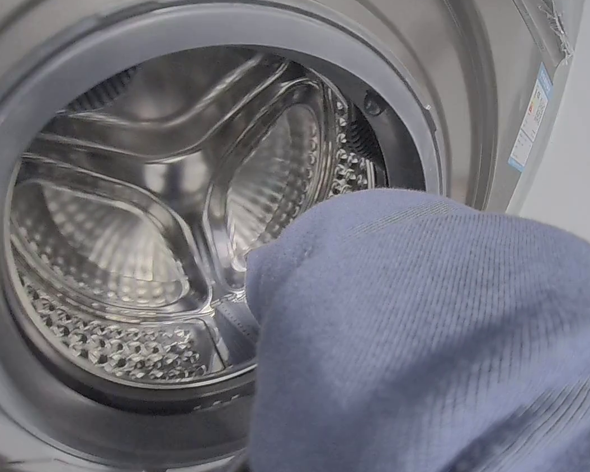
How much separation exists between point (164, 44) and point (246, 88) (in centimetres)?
32.7

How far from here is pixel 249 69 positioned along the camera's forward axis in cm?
37.7

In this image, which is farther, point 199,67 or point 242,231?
point 242,231

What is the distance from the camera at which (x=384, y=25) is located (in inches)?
5.08

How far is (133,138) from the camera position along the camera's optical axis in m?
0.344

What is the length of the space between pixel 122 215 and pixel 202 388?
25.7 cm

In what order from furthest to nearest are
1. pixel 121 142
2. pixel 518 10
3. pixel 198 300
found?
pixel 198 300 > pixel 121 142 > pixel 518 10

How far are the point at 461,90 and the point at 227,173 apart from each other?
1.067 ft

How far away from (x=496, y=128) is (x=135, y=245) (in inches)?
18.50

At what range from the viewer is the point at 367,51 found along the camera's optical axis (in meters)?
0.126

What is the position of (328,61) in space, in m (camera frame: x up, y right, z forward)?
(0.080, 0.013, 0.121)

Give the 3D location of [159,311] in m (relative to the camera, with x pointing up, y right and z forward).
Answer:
(-0.122, -0.226, 0.460)

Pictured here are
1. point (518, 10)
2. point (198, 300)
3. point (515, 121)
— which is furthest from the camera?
point (198, 300)

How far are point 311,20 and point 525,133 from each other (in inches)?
10.83

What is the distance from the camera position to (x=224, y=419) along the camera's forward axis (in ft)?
0.805

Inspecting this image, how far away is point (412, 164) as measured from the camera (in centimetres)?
19.1

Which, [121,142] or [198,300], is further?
[198,300]

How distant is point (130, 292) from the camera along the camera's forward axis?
424mm

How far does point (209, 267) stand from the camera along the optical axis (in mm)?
482

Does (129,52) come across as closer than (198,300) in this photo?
Yes

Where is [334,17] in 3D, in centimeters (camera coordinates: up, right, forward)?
(10.1, 1.5, 11.4)

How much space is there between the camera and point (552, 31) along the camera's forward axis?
0.585ft

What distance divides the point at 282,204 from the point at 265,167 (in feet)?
0.250
